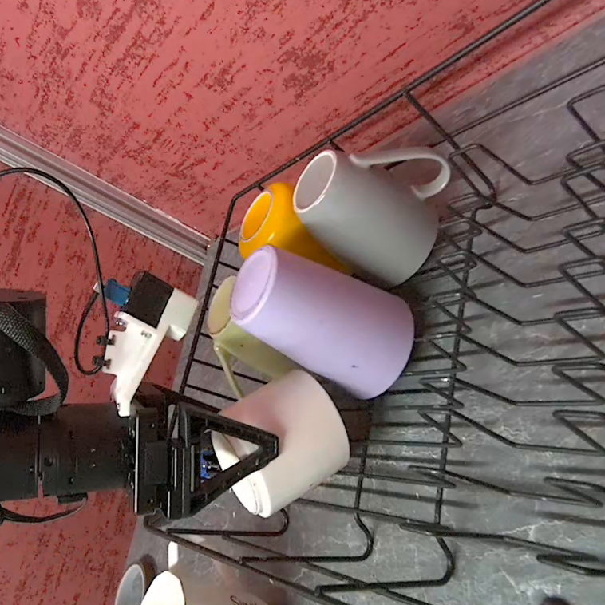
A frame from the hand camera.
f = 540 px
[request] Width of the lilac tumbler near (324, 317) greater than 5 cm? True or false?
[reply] True.
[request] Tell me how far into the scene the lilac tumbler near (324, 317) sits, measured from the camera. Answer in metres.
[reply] ~0.384 m.
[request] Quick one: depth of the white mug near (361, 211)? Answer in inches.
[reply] ~16.2 in.
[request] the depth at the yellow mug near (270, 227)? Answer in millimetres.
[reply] ~480 mm.
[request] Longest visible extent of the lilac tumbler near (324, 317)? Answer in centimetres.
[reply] ~14.3 cm.
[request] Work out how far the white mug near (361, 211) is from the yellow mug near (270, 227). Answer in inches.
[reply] ~3.8 in.
